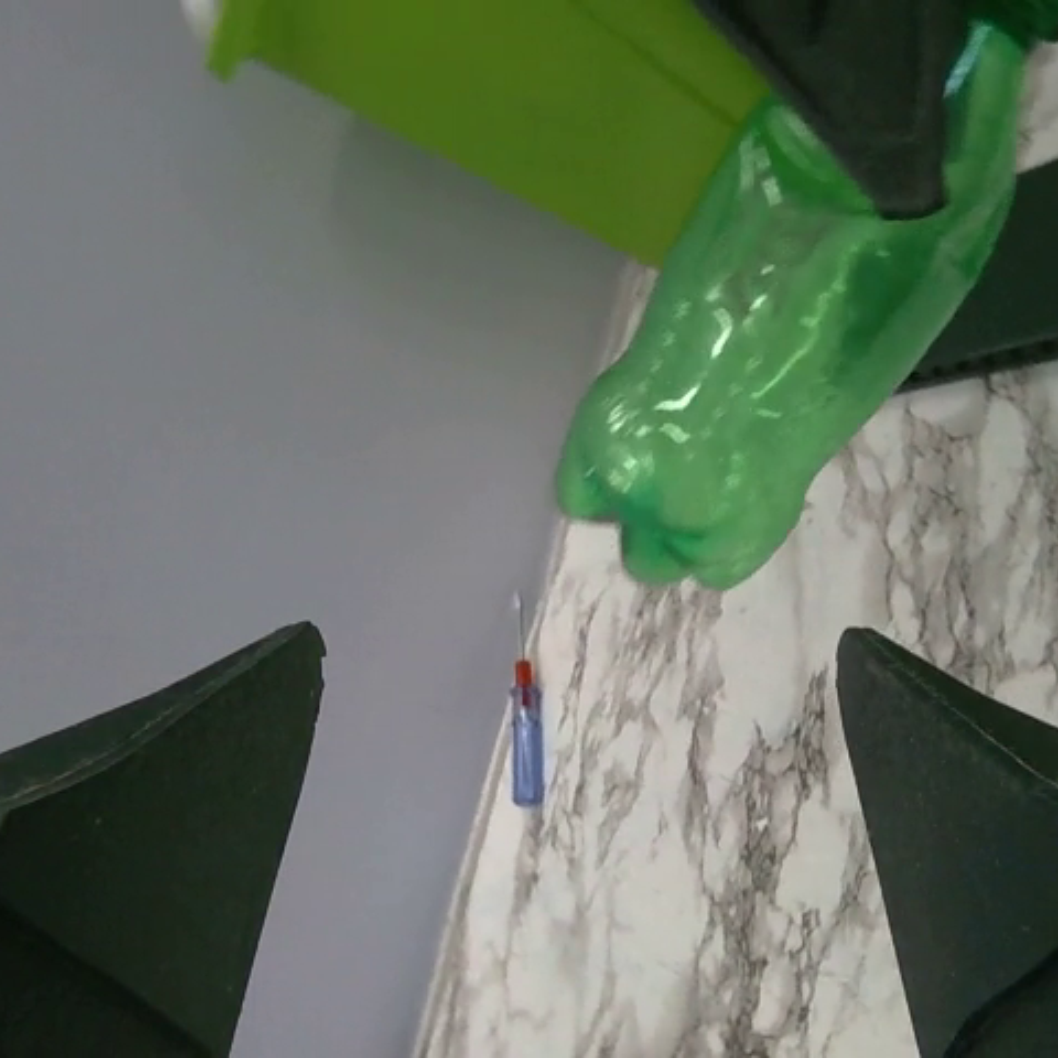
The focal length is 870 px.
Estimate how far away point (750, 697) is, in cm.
50.7
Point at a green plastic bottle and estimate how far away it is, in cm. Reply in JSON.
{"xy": [794, 309], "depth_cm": 17.5}
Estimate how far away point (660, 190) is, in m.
0.604
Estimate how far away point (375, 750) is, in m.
0.696
